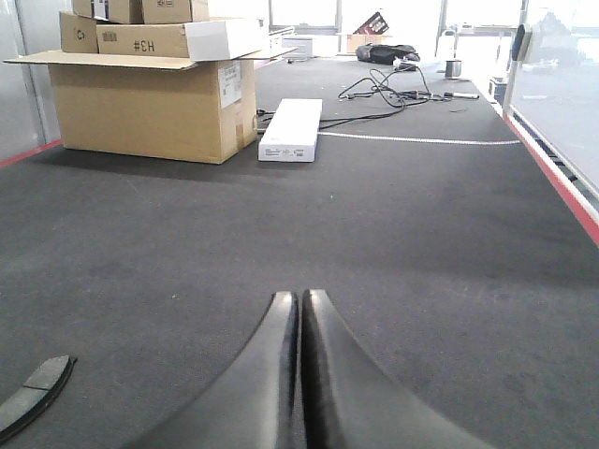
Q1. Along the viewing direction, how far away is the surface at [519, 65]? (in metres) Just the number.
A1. 1.595

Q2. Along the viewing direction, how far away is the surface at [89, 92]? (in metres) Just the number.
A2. 1.140

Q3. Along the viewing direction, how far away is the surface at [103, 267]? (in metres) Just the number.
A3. 0.694

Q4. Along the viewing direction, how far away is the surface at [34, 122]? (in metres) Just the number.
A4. 1.290

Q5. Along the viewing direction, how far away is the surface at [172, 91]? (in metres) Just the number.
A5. 1.078

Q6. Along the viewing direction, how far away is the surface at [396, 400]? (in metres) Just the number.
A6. 0.072

